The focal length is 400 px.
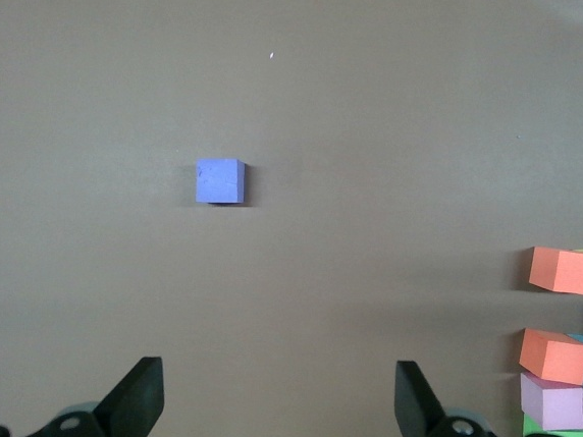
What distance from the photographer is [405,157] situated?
24.12 inches

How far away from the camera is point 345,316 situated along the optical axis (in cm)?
62.2

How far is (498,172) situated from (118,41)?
626mm

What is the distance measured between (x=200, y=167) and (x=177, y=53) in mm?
197

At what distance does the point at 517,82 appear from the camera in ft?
1.980

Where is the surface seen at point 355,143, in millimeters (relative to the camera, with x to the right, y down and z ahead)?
(99, -117, 615)

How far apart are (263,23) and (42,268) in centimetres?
52.1

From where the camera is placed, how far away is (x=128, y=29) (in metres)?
0.624

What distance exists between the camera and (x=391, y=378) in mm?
622

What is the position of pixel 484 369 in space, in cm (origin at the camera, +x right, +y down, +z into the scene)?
(31.2, 24.4, 61.7)

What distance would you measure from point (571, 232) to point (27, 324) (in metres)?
0.885

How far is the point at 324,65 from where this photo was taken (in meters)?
0.614

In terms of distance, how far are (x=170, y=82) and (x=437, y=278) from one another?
1.703ft

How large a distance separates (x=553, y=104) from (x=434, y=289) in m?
0.343

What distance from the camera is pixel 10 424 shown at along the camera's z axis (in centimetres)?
64.5

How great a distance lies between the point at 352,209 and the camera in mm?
618

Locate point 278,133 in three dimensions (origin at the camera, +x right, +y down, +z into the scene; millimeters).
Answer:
(-19, -131, 619)

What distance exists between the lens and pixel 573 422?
557mm
